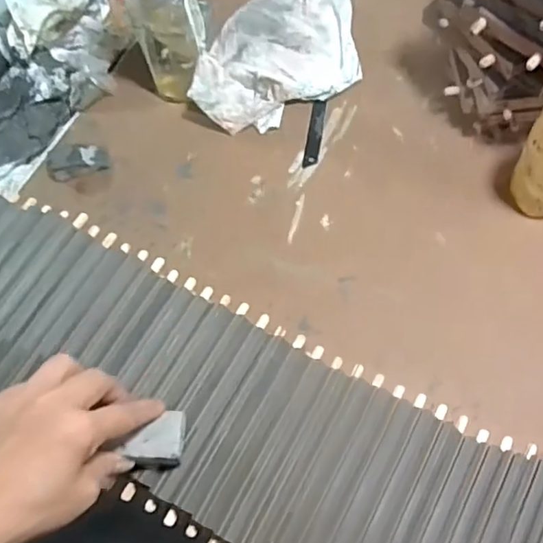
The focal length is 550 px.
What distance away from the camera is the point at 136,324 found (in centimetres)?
47.3

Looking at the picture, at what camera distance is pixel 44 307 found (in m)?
0.495

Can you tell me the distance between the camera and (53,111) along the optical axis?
0.753 meters

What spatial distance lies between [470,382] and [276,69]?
1.373ft

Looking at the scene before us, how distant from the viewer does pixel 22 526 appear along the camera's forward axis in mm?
310

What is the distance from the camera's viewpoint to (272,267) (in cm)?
59.8

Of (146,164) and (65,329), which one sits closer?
(65,329)

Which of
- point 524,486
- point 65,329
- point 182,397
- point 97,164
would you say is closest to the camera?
point 524,486

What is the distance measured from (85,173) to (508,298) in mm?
491

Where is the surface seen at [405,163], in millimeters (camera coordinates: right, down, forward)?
(153, -118, 637)

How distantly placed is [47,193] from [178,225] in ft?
0.500

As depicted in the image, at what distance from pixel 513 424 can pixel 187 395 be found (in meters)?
0.311

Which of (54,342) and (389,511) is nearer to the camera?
(389,511)

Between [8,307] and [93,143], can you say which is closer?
[8,307]

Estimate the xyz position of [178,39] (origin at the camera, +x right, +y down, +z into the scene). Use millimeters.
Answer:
(-96, -244, 665)

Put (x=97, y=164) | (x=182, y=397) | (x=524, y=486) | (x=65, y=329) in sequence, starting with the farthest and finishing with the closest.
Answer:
(x=97, y=164), (x=65, y=329), (x=182, y=397), (x=524, y=486)

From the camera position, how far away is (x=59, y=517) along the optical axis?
322 mm

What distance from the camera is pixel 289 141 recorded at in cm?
67.4

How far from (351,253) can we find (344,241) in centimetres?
1.6

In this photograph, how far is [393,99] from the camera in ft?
2.248

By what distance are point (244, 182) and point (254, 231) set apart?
0.217 feet

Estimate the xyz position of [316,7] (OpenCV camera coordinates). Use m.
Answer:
(0.058, -0.304, 0.710)

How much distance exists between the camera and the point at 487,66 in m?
0.565
